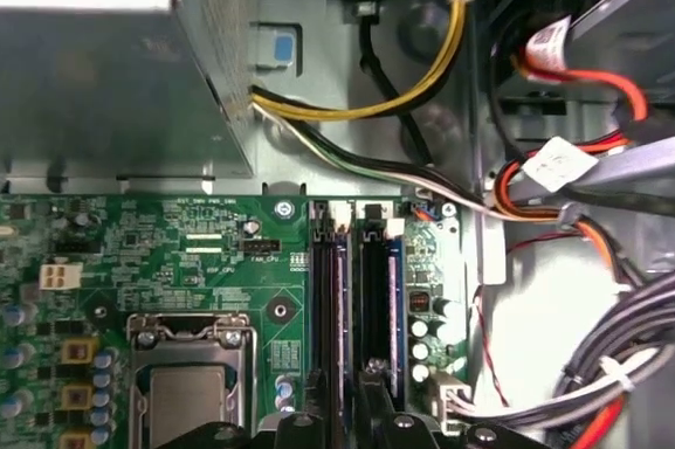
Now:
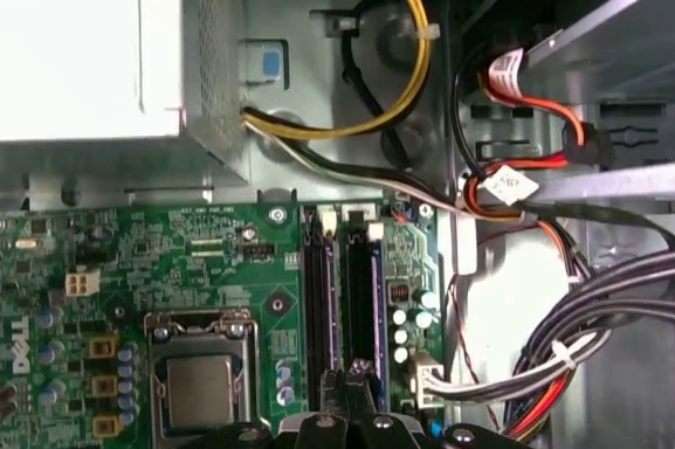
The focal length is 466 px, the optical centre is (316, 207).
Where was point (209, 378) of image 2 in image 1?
[199, 392]
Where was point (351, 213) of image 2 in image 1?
[368, 207]
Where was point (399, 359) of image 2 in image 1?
[418, 377]
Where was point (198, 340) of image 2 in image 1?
[188, 348]
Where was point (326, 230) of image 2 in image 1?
[339, 226]
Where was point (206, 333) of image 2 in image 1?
[197, 340]
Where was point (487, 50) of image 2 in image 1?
[526, 21]
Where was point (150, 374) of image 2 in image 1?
[131, 386]
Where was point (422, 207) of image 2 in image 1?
[446, 207]
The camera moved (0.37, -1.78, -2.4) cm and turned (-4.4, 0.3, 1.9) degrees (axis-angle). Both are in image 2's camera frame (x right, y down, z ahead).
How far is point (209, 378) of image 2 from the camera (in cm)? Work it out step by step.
In image 1: (199, 392)
Lens distortion: small
Without the rotation = (199, 392) rotated by (4.4, -0.3, -1.9) degrees = (205, 356)
Disparity in y = 356 - 378 = -22 px
Pixels from centre = 356 - 207 = 149 px
Depth = (focal length * move down - pixels from centre * move ahead) / disparity = (466 * (-1.78) - 149 * (-2.4)) / (-22) = (-829.48 - (-357.6)) / (-22) = -471.88 / (-22) = 21.4 cm
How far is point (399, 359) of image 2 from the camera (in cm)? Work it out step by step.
In image 1: (418, 377)
Lens distortion: small
Without the rotation = (418, 377) rotated by (4.4, -0.3, -1.9) degrees = (418, 334)
Disparity in y = 334 - 359 = -25 px
Pixels from centre = 334 - 207 = 127 px
Depth = (focal length * move down - pixels from centre * move ahead) / disparity = (466 * (-1.78) - 127 * (-2.4)) / (-25) = (-829.48 - (-304.8)) / (-25) = -524.68 / (-25) = 21.0 cm
